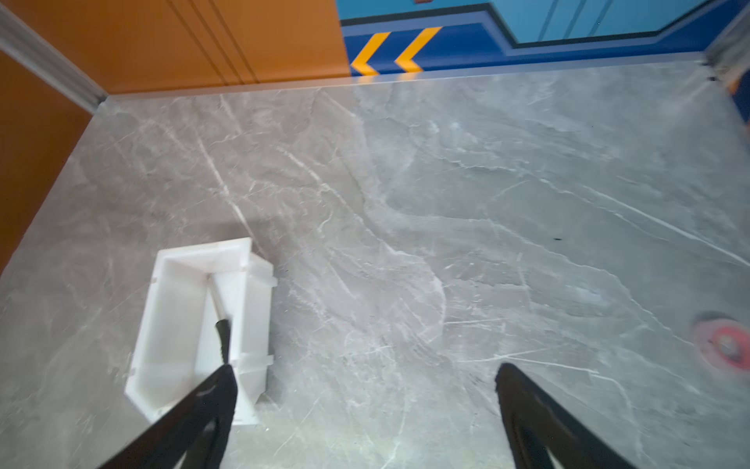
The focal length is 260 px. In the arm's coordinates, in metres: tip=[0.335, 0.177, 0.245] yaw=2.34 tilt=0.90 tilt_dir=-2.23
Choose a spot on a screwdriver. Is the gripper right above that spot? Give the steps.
Screwdriver: pixel (220, 324)
Going straight down, the gripper lands at: (402, 360)
Error right in the image ≈ -0.229 m
Error up in the image ≈ 0.041 m
Image right, in the arm's axes = (cos(yaw), sin(yaw)) = (cos(2.34), sin(2.34)) = (-0.696, 0.718)
Image up, in the arm's axes = (-sin(yaw), cos(yaw)) = (-0.718, -0.696)
Move = error right * image right + error up * image up = -0.229 * (-0.696, 0.718) + 0.041 * (-0.718, -0.696) = (0.130, -0.193) m
Goal = tip + move = (0.335, 0.177) + (0.130, -0.193) = (0.465, -0.016) m
Length of the move = sqrt(0.130^2 + (-0.193)^2) = 0.233 m
Lined up (within 0.02 m)? 0.233 >= 0.02, so no
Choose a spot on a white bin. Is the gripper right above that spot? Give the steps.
White bin: pixel (202, 247)
Going straight down, the gripper lands at: (402, 360)
Error right in the image ≈ -0.221 m
Error up in the image ≈ 0.115 m
Image right, in the arm's axes = (cos(yaw), sin(yaw)) = (cos(2.34), sin(2.34)) = (-0.696, 0.718)
Image up, in the arm's axes = (-sin(yaw), cos(yaw)) = (-0.718, -0.696)
Move = error right * image right + error up * image up = -0.221 * (-0.696, 0.718) + 0.115 * (-0.718, -0.696) = (0.071, -0.239) m
Goal = tip + move = (0.335, 0.177) + (0.071, -0.239) = (0.406, -0.062) m
Length of the move = sqrt(0.071^2 + (-0.239)^2) = 0.249 m
Lined up (within 0.02 m)? 0.249 >= 0.02, so no
